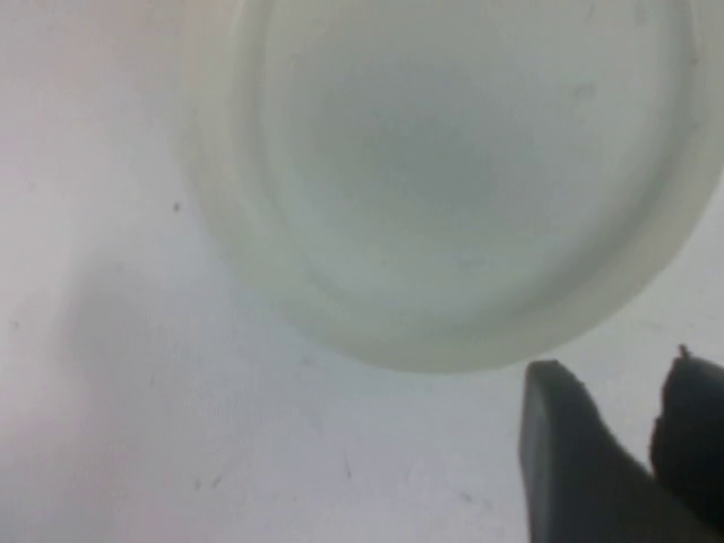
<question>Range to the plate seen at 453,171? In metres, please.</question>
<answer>~0.233 metres.</answer>
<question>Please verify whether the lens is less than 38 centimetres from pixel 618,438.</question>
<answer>Yes.</answer>
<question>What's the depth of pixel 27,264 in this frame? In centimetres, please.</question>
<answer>~35.9 centimetres.</answer>
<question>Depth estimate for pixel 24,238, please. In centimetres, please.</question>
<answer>~35.8 centimetres.</answer>
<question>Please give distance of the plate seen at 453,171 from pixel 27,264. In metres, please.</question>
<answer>~0.241 metres.</answer>
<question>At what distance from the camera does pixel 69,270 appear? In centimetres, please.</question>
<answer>~34.5 centimetres.</answer>
